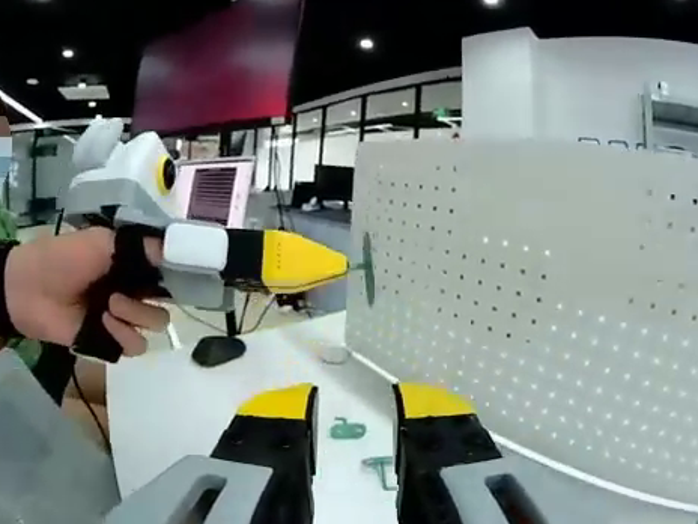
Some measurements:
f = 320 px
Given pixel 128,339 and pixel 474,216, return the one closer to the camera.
Pixel 128,339.
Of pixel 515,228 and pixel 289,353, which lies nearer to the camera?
Pixel 515,228.
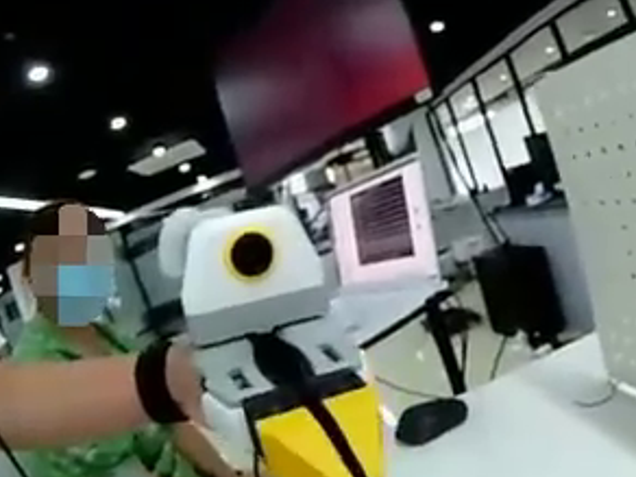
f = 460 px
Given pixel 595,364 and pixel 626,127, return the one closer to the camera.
Pixel 626,127.
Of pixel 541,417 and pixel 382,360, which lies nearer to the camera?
Pixel 541,417.
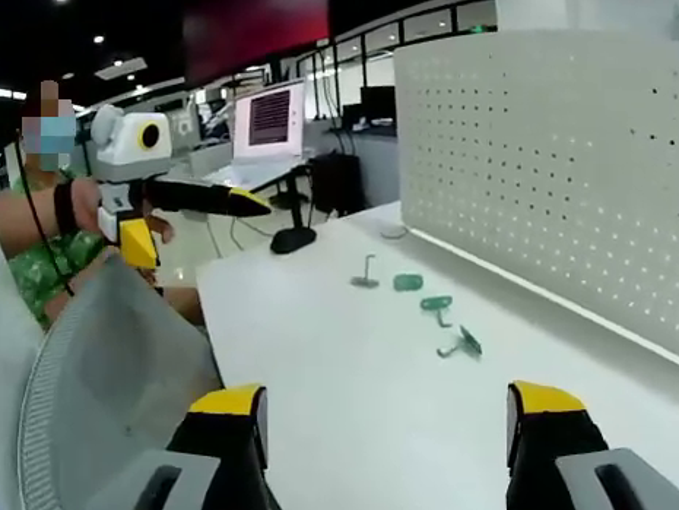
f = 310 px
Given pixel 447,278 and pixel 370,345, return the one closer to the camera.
Pixel 370,345.
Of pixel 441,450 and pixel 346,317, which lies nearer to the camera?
Pixel 441,450.
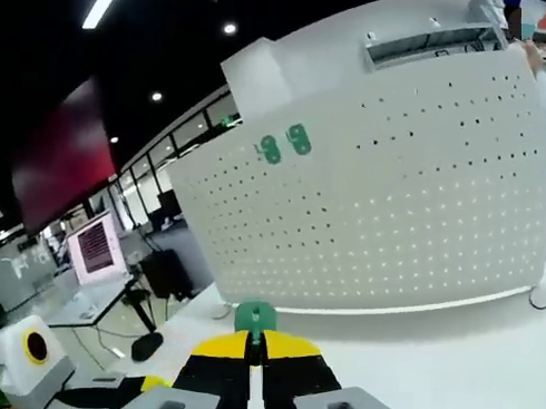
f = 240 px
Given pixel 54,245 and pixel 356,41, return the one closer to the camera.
Pixel 356,41.
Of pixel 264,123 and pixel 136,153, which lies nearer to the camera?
Pixel 264,123.
